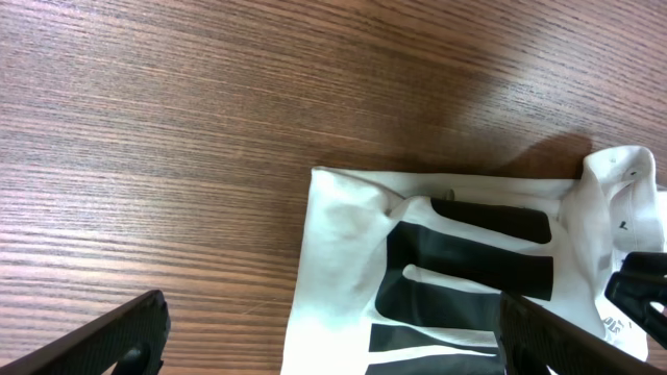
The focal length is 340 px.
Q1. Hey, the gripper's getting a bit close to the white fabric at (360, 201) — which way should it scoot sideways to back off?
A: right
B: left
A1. B

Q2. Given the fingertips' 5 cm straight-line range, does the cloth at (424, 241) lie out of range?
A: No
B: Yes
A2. B

